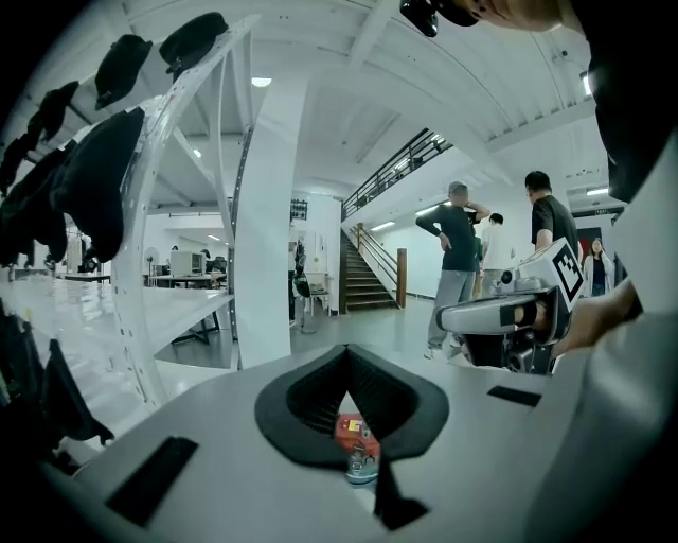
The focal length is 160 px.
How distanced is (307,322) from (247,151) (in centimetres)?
218.0

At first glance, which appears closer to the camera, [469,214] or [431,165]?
[469,214]

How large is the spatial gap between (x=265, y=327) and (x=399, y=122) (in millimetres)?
5066

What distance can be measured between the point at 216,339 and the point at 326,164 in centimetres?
615.5

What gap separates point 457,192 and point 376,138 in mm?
3847

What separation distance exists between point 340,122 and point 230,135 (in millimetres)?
4368

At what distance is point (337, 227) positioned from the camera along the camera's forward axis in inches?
111.82

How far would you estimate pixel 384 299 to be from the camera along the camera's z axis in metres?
3.393

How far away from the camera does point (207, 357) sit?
1.139m

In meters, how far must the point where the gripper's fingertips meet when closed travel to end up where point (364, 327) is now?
2.241

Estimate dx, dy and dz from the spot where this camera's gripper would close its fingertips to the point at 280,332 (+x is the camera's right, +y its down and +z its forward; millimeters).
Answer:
(-274, 221, 520)

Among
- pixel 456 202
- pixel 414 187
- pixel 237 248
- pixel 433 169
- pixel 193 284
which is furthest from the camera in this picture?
pixel 414 187

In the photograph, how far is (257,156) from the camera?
0.568 metres

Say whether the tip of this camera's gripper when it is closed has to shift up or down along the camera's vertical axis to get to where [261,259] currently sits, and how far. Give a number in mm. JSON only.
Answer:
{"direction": "up", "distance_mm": 88}

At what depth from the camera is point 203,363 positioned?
3.438 feet

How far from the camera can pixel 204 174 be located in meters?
0.376

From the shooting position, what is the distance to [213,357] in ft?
3.830

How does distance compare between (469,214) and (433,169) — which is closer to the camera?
(469,214)

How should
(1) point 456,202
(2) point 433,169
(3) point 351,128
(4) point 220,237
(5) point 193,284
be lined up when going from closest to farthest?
(1) point 456,202
(5) point 193,284
(2) point 433,169
(3) point 351,128
(4) point 220,237

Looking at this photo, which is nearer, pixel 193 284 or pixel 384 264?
pixel 193 284

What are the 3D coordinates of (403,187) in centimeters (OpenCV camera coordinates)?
(131.2, -176.3, 317.1)

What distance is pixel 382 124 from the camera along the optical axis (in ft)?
10.999

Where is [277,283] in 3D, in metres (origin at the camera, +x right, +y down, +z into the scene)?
(-0.268, 0.064, 0.625)

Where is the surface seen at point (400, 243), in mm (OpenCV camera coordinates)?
(1781, -755, 4736)

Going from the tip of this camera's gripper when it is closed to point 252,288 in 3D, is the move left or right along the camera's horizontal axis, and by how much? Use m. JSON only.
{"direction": "left", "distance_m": 0.366}

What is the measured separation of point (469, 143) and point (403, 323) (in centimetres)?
274.6

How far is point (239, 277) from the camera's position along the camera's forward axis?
566mm
